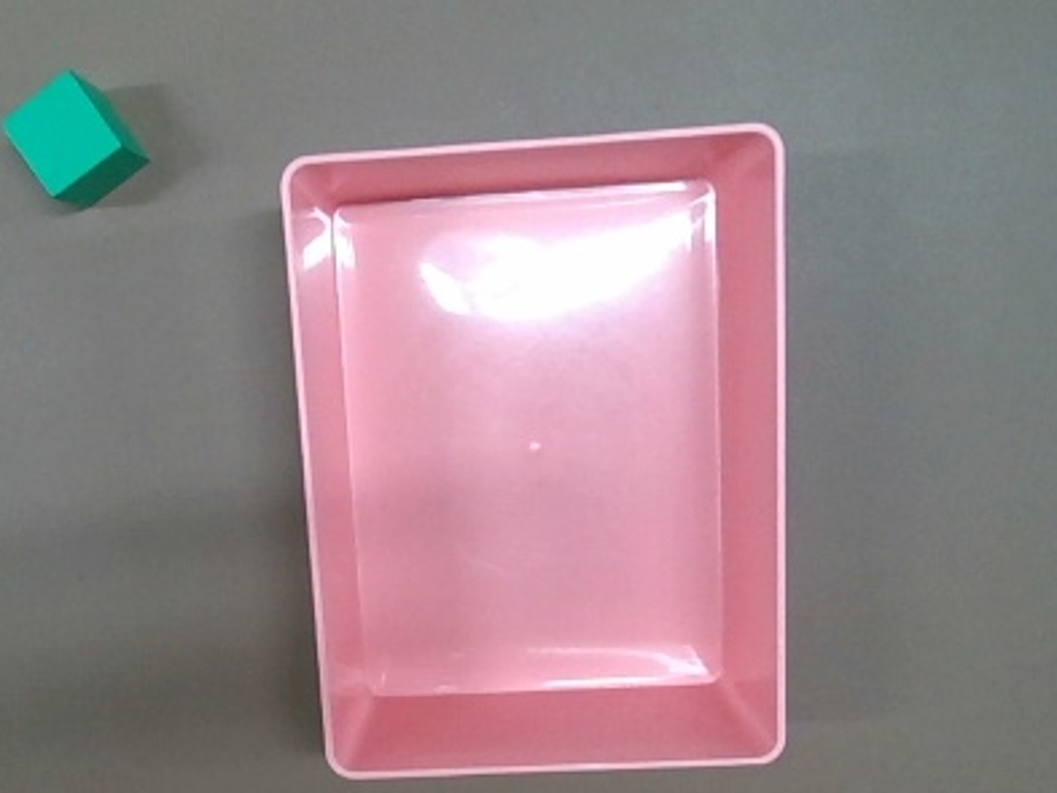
[INFO] pink tray (x, y): 757,452
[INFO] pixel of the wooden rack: not in view
[INFO] the green cube camera distance (metres): 0.557
